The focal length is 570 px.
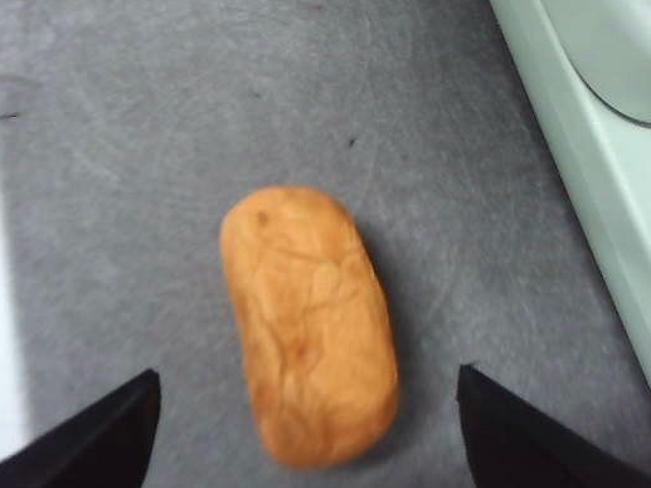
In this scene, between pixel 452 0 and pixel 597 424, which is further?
pixel 452 0

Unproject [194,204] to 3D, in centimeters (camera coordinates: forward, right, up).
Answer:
(23.0, -5.3, 1.6)

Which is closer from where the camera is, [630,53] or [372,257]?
[630,53]

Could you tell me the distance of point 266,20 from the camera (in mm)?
259

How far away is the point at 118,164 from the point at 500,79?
16.8 cm

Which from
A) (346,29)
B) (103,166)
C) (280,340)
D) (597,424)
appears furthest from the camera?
(346,29)

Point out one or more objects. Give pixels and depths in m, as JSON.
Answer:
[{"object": "grey bench", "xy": [149, 140], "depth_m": 0.237}]

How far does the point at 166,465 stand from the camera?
7.82 inches

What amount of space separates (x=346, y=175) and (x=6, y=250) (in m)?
0.14

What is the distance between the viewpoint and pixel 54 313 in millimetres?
213

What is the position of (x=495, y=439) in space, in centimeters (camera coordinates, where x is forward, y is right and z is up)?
(10.1, 3.0, -3.5)

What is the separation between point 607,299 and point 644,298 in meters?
0.05

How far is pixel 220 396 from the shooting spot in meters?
0.21

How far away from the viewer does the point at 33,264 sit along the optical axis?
0.22 m

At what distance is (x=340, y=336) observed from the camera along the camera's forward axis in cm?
17.0

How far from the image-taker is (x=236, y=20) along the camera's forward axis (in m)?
0.26

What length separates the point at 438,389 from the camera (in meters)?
0.21

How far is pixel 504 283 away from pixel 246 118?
126mm
